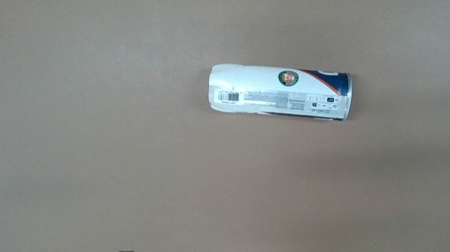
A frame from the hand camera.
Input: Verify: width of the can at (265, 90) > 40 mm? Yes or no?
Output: Yes.
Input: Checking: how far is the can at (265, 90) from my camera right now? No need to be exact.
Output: Measured from the camera, the can at (265, 90) is 50 cm away.
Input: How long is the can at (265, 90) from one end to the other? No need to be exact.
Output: Based on the photo, the length of the can at (265, 90) is estimated at 21 cm.
